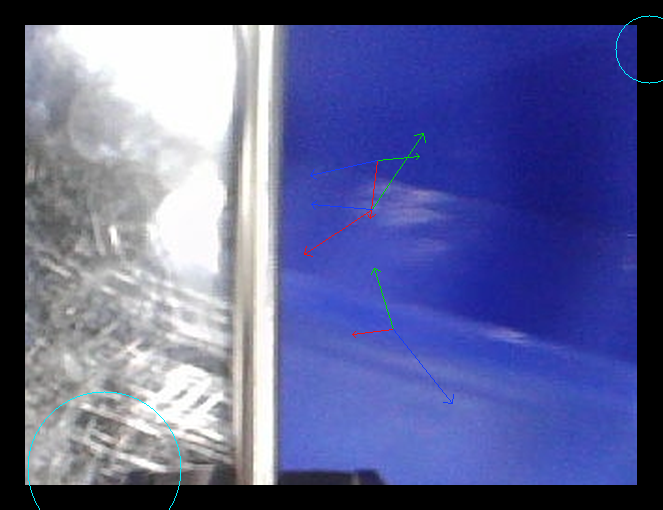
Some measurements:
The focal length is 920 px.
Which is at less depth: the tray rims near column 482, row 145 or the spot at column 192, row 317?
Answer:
the spot at column 192, row 317
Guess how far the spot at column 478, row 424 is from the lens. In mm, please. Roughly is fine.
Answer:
307 millimetres
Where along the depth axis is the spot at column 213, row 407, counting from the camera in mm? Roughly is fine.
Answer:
142 millimetres
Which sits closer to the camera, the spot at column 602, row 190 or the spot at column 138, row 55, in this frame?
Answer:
the spot at column 138, row 55
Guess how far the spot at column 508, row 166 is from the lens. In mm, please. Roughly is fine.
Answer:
627 millimetres
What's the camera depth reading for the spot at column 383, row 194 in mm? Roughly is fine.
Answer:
664 millimetres
